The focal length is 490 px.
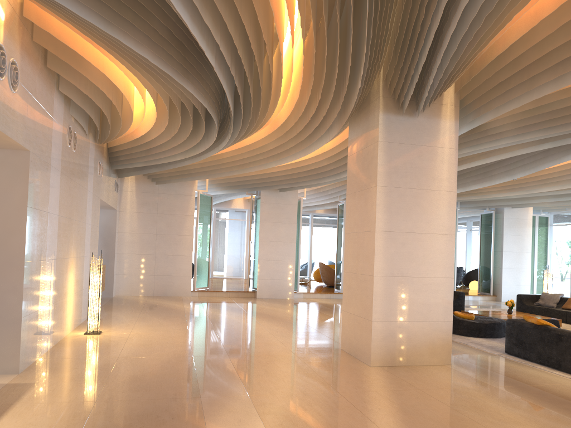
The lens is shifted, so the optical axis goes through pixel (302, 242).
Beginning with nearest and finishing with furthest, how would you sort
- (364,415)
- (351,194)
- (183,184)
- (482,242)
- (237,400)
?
(364,415) → (237,400) → (351,194) → (183,184) → (482,242)

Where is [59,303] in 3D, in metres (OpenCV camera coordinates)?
(-3.77, 0.95, 7.68)

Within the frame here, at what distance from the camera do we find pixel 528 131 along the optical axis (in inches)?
308

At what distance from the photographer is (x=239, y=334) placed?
9007 millimetres

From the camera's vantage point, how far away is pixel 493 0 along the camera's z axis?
4.18 meters

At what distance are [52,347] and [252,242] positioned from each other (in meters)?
16.6

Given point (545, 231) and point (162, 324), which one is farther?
point (545, 231)

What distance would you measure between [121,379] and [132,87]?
5.19m

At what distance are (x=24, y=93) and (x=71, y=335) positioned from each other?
14.2ft

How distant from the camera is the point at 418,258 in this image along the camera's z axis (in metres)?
7.01

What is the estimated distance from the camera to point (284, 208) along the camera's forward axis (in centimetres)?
1634

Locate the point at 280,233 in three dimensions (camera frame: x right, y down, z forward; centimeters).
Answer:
(-72, -29, 1631)

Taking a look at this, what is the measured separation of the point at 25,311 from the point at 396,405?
442cm

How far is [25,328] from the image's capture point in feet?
19.4

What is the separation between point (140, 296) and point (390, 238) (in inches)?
413

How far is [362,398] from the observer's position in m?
5.29

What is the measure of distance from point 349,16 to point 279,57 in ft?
7.62

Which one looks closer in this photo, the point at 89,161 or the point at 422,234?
the point at 422,234

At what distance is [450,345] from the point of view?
23.4 ft

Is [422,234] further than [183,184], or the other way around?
[183,184]

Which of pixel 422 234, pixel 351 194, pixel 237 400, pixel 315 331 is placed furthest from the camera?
pixel 315 331

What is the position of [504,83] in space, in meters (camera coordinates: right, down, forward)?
(2.56, -2.01, 6.25)

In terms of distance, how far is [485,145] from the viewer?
28.5 feet
